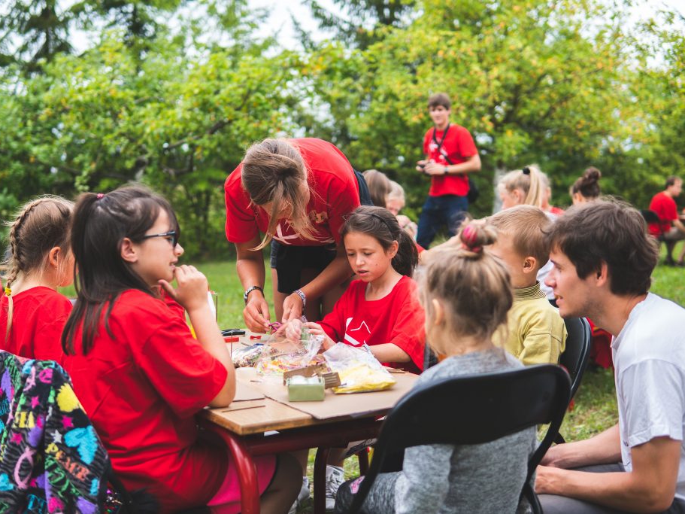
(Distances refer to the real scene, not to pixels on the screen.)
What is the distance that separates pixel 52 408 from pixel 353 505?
0.82 meters

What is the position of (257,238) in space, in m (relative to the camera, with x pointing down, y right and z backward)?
(-0.09, -0.43, -3.59)

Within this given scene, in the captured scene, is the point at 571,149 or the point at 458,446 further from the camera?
the point at 571,149

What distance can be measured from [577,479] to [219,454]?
105 centimetres

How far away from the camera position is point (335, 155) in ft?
10.9

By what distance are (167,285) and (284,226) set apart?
1.21 meters

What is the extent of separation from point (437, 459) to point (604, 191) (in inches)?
631

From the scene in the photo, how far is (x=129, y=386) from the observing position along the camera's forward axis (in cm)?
203

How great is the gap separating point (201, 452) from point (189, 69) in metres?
11.2

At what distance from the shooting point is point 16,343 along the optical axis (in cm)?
251

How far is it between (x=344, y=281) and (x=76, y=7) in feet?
53.1

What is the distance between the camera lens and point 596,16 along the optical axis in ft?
43.8

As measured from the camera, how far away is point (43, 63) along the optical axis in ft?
46.3

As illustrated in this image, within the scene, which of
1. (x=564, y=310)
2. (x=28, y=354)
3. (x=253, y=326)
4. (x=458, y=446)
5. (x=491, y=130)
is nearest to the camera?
(x=458, y=446)

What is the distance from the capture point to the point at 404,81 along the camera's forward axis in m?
13.7

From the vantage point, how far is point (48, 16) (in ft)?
54.9

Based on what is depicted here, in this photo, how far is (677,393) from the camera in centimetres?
183

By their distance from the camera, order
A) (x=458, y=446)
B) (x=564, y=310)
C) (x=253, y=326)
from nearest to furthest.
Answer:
(x=458, y=446), (x=564, y=310), (x=253, y=326)

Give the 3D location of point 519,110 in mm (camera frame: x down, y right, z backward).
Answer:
(-2881, 3484, -14196)

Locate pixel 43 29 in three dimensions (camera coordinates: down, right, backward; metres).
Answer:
(-5.34, -7.02, -16.73)

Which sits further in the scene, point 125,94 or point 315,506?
point 125,94

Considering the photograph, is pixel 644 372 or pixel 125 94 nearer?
pixel 644 372

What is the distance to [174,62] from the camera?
13017mm
